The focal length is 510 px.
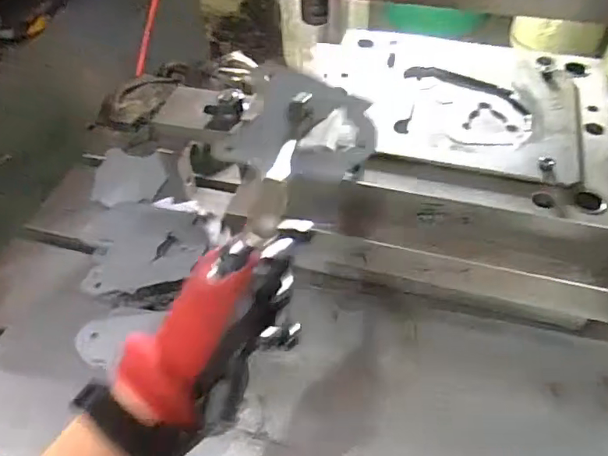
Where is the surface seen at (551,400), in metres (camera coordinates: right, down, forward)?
(0.272, 0.189, 0.565)

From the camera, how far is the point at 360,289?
2.080 feet

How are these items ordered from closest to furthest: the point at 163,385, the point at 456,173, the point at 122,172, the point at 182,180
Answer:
the point at 163,385 → the point at 456,173 → the point at 182,180 → the point at 122,172

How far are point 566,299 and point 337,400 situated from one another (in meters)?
0.261

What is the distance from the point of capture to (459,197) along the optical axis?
504 mm

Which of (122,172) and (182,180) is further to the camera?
(122,172)

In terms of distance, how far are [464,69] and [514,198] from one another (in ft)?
0.708

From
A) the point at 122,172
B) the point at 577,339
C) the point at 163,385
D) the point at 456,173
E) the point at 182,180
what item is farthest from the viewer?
the point at 122,172

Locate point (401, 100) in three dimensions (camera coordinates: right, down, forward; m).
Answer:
(0.111, -0.145, 0.585)

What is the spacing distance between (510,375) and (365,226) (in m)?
0.244

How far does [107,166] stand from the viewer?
32.62 inches

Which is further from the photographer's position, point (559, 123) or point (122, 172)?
point (122, 172)

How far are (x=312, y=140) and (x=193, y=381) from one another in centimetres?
23.1

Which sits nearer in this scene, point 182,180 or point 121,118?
point 182,180

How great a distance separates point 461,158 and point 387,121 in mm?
89

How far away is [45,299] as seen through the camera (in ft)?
2.260

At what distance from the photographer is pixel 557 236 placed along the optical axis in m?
0.476

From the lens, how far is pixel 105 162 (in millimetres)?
829

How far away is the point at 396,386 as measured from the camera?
58.3 centimetres

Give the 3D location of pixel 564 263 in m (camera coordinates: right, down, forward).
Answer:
(0.244, 0.033, 0.480)

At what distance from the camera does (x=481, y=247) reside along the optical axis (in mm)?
501

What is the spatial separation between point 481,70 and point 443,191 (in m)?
0.207

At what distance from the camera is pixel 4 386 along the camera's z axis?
24.21 inches
